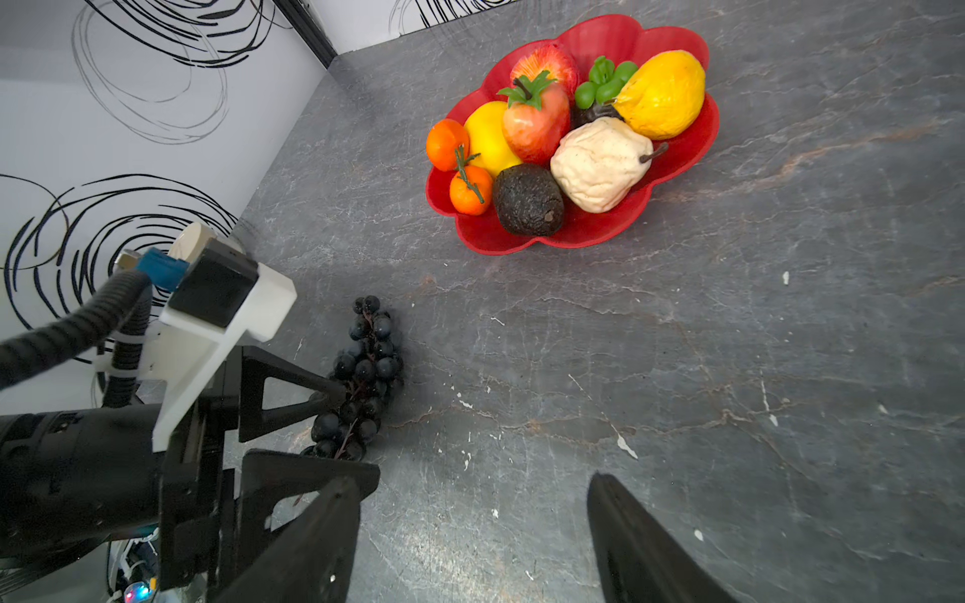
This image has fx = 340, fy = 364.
**Question:** Would the centre of the photo get closer to the lemon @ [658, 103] if the lemon were nudged slightly leftward?
**Answer:** Yes

**Question:** Would the lemon have to shift left in the image to move horizontally toward the smaller orange @ [447, 134]?
**Answer:** Yes

